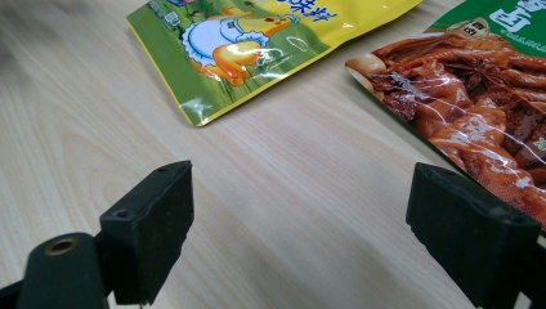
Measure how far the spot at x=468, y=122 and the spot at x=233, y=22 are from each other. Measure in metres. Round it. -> approx. 0.15 metres
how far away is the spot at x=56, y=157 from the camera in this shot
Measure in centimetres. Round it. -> approx. 16 centimetres
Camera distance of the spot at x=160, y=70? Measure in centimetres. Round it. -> approx. 18 centimetres
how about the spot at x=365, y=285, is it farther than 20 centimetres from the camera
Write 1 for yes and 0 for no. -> 0
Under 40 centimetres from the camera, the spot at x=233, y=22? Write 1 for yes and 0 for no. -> 1
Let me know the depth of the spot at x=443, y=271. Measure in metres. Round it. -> approx. 0.11 metres
